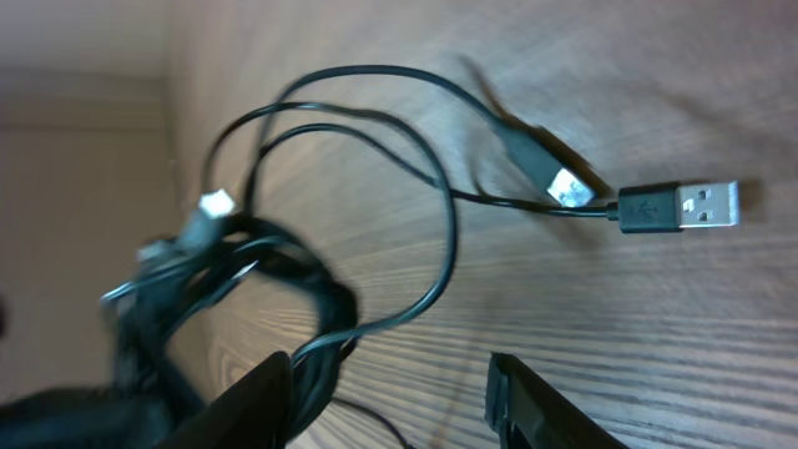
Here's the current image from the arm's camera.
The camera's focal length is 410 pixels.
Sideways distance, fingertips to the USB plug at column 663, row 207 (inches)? right by 3.0 in
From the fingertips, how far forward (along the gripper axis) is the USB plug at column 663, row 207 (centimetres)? 3.6 cm
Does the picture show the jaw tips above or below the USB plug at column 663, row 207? below
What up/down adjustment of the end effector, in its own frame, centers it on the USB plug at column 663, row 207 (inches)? up by 1.1 in
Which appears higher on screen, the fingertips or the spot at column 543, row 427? the fingertips
